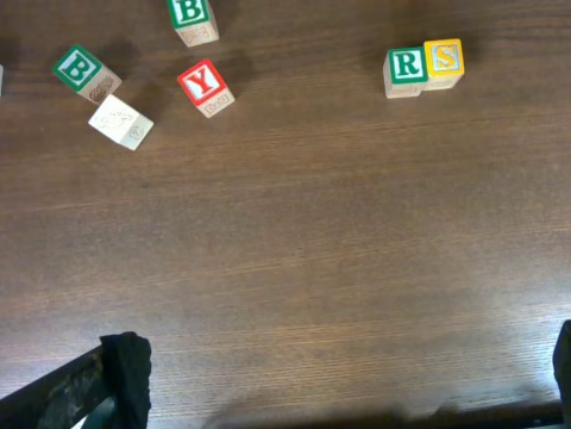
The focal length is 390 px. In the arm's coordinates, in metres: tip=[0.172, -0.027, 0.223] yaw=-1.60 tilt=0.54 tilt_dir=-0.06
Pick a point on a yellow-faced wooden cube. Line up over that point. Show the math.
Yellow-faced wooden cube: pixel (444, 58)
Spot straight below the gripper: (335, 277)
Gap right in the picture ~ 0.087 m
Gap up in the picture ~ 0.179 m
Picture right, in the arm's axes = (cos(yaw), sin(yaw)) = (cos(-1.60), sin(-1.60)) = (-0.029, -1.000)
Picture up, in the arm's axes = (-sin(yaw), cos(yaw)) = (1.000, -0.029)
Move = gap right * picture right + gap up * picture up = 0.087 * (-0.029, -1.000) + 0.179 * (1.000, -0.029) = (0.176, -0.092) m
New position = tip + move = (0.172, -0.027) + (0.176, -0.092) = (0.348, -0.119) m
Distance to move = sqrt(0.176**2 + (-0.092)**2) = 0.199 m
Lined up before moving (within 0.02 m)? 0.199 >= 0.02, so no
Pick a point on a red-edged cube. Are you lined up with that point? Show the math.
Red-edged cube: pixel (201, 81)
Spot straight below the gripper: (335, 277)
Gap right in the picture ~ -0.109 m
Gap up in the picture ~ 0.156 m
Picture right, in the arm's axes = (cos(yaw), sin(yaw)) = (cos(-1.60), sin(-1.60)) = (-0.029, -1.000)
Picture up, in the arm's axes = (-sin(yaw), cos(yaw)) = (1.000, -0.029)
Move = gap right * picture right + gap up * picture up = -0.109 * (-0.029, -1.000) + 0.156 * (1.000, -0.029) = (0.159, 0.104) m
New position = tip + move = (0.172, -0.027) + (0.159, 0.104) = (0.331, 0.077) m
Distance to move = sqrt(0.159**2 + 0.104**2) = 0.190 m
Lined up (within 0.02 m)? 0.190 >= 0.02, so no
